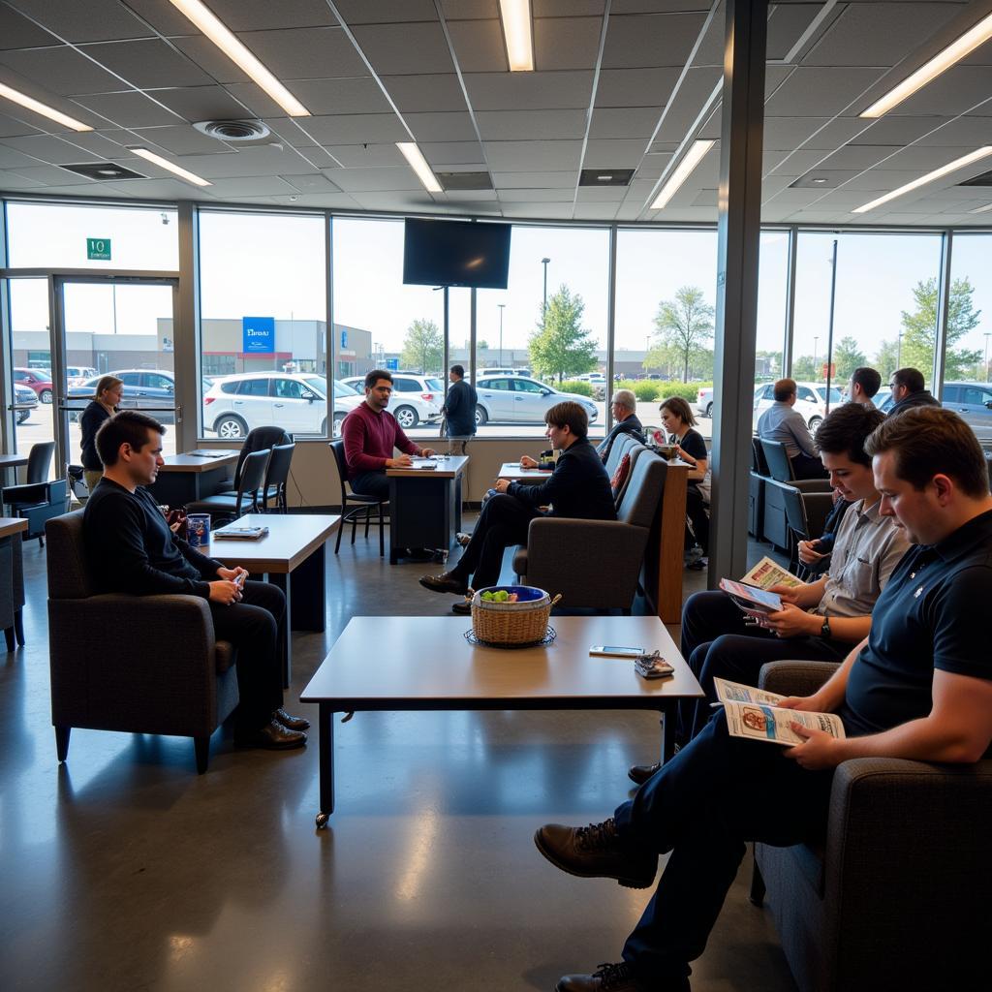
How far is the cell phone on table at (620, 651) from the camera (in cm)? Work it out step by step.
Edges: (589, 650), (645, 654)
True size ≈ 18.4 cm
Size in the image = √((645 − 589)² + (654 − 650)²) = 56 px
Focal length ≈ 830 px
Distance = focal length × true size ÷ size in the image = 830 × 18.4 ÷ 56 = 272.7 cm
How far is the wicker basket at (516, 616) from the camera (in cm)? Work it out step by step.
Edges: (470, 606), (553, 606)
True size ≈ 27.8 cm
Size in the image = 553 − 470 = 83 px
Distance = focal length × true size ÷ size in the image = 830 × 27.8 ÷ 83 = 278.0 cm
